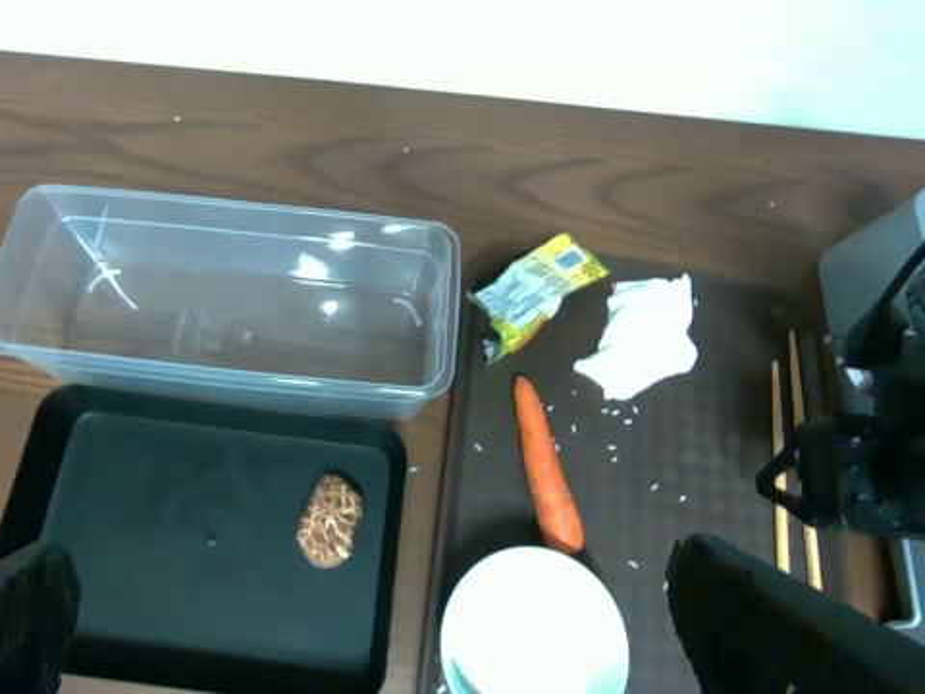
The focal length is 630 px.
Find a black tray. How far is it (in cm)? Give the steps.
Pixel: (162, 482)
Edge pixels: (3, 521), (393, 570)
Apparent size = sqrt((393 - 3)^2 + (570 - 521)^2) = 393 px
Physical size ≈ 27.6 cm
Depth = focal length * physical size / apparent size = 630 * 27.6 / 393 = 44.2 cm
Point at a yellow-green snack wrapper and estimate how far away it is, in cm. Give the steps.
Pixel: (559, 268)
Edge pixels: (507, 268), (548, 317)
Apparent size = sqrt((548 - 507)^2 + (317 - 268)^2) = 64 px
Physical size ≈ 5.3 cm
Depth = focal length * physical size / apparent size = 630 * 5.3 / 64 = 52.2 cm
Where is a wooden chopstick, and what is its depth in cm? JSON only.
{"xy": [796, 369], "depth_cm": 52.1}
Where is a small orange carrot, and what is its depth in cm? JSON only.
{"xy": [559, 521], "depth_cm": 44.3}
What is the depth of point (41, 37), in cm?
60.9
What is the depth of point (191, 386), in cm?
44.7
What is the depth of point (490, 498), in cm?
47.3
